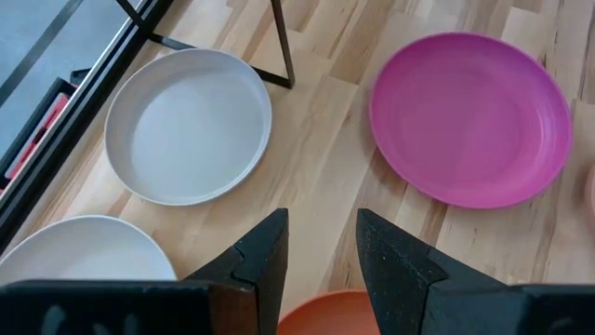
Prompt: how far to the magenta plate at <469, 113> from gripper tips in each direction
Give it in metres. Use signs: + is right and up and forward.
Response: +0.176, +0.002, +0.234

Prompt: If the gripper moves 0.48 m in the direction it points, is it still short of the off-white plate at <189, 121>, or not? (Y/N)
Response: N

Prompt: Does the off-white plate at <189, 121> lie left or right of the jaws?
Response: left

